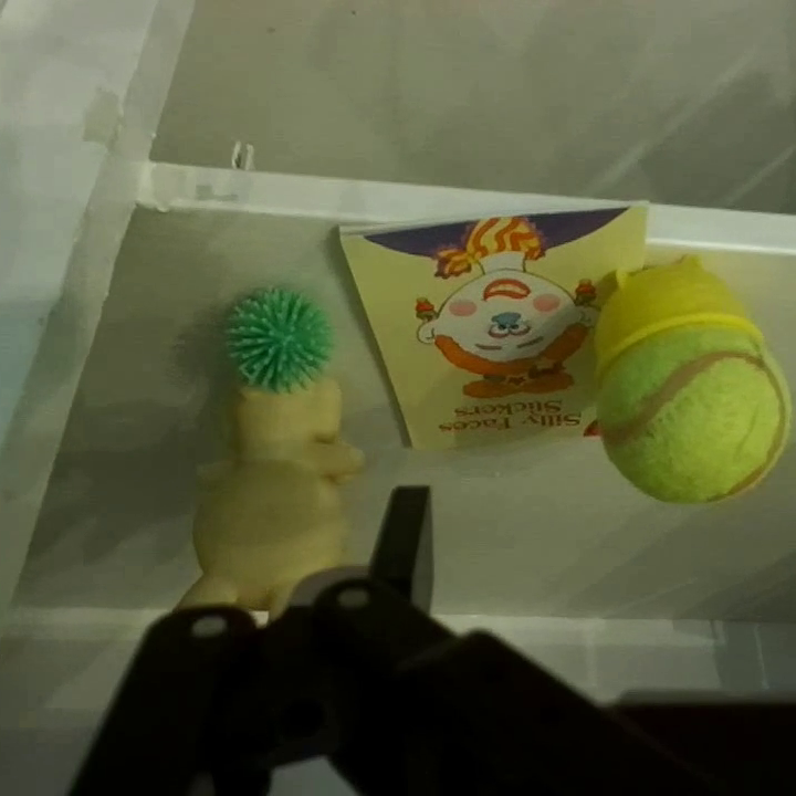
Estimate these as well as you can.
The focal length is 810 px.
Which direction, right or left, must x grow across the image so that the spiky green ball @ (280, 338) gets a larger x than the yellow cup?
left
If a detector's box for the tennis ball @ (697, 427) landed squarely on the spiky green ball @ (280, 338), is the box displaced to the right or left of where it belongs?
left
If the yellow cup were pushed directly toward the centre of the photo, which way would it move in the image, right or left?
left
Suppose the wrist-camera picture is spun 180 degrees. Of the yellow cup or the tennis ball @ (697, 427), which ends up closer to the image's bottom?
the yellow cup
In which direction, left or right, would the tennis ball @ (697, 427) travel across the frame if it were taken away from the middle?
right
